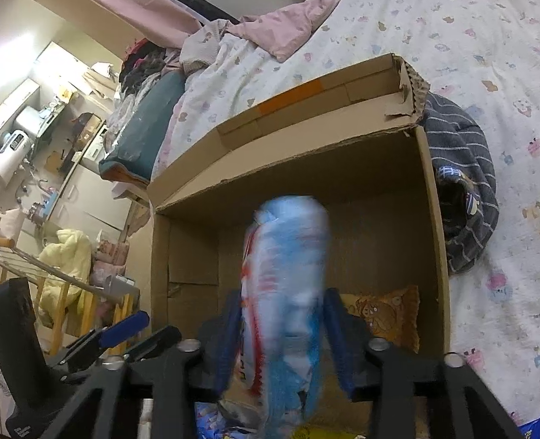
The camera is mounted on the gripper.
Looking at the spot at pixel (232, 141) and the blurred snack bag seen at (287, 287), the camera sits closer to the blurred snack bag seen at (287, 287).
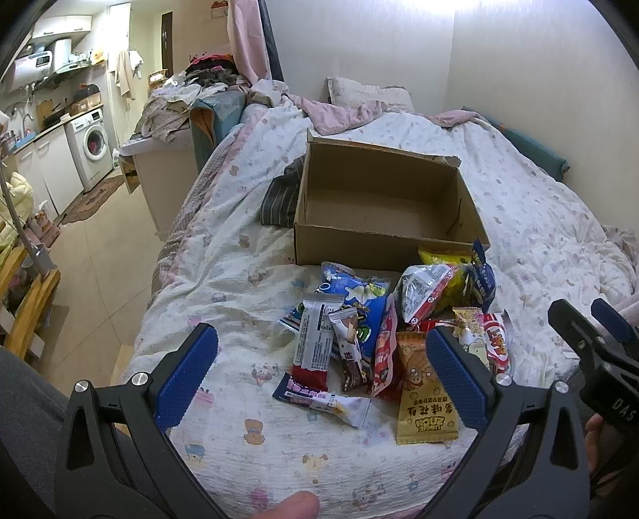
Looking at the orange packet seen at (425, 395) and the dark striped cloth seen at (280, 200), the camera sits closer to the orange packet.
